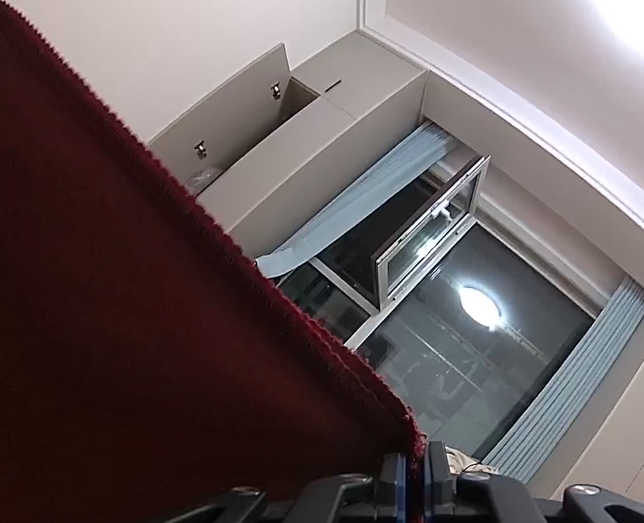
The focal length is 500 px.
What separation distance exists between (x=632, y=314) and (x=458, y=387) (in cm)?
107.4

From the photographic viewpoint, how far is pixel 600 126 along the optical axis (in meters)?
2.174

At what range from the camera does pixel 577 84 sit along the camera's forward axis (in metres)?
2.109

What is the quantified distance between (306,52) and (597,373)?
7.629 feet

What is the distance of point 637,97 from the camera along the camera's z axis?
187.6 centimetres

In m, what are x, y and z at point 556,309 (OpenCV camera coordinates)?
(1.403, 0.267, 2.817)

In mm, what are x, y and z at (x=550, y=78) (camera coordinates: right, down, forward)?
(1079, -949, 2228)

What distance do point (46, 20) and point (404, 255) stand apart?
77.82 inches

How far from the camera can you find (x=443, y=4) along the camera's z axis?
7.908 ft

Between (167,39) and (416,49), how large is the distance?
139.1cm

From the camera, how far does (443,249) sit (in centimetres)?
288.4

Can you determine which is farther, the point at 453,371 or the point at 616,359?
the point at 453,371

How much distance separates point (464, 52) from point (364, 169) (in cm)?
87.5

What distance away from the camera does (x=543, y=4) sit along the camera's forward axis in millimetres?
1941

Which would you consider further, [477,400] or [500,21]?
[477,400]

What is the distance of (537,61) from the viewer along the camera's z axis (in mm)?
2218

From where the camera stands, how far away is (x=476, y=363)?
2.761m

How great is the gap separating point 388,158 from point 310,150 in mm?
624

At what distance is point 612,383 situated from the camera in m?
2.063

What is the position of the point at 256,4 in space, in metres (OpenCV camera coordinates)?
(-0.355, -1.221, 2.181)
